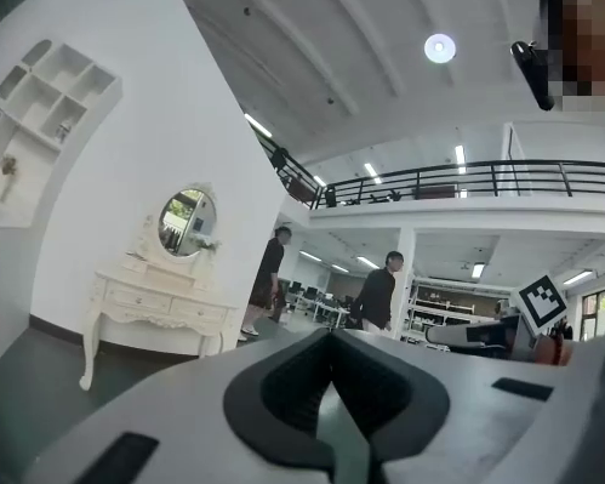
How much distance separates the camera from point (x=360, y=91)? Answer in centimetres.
Roughly 426.4 cm.
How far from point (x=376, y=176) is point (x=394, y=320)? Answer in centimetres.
Roughly 315.9 cm.
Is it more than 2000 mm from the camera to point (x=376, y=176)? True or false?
True.
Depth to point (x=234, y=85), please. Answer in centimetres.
Roughly 500.8 cm.
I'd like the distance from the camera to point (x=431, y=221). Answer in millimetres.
Roughly 2466 mm.
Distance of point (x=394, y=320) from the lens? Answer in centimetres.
Roughly 231.9 cm.
